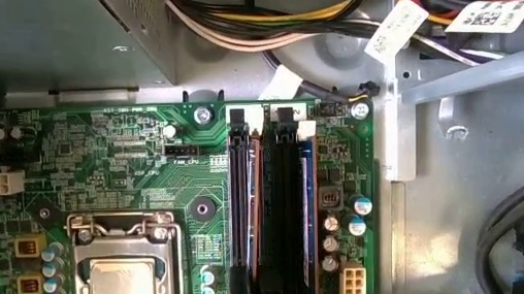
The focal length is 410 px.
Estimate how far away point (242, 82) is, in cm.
19.6
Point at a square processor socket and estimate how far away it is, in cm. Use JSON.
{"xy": [122, 284], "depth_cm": 18.9}
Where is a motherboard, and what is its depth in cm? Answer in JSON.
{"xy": [46, 225], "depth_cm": 19.2}
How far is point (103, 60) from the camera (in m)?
0.136
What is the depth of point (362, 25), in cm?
18.5
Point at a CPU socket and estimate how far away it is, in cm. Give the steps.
Position in the image: (126, 253)
Opposite edges: (74, 277), (179, 266)
Apparent size = √((179 - 74)² + (277 - 266)²) = 106 px
Physical size ≈ 4.9 cm
Distance = focal length × physical size / apparent size = 410 × 4.9 / 106 = 19.0 cm
